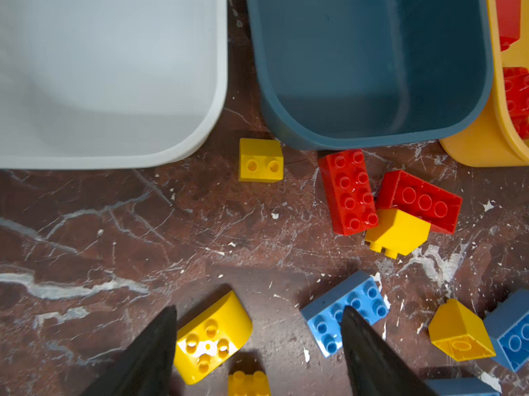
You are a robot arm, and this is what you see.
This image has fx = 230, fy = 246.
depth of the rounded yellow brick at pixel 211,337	16.7 centimeters.
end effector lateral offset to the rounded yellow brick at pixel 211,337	Left 3.2 centimeters.
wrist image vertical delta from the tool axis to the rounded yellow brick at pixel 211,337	Down 7.6 centimeters.
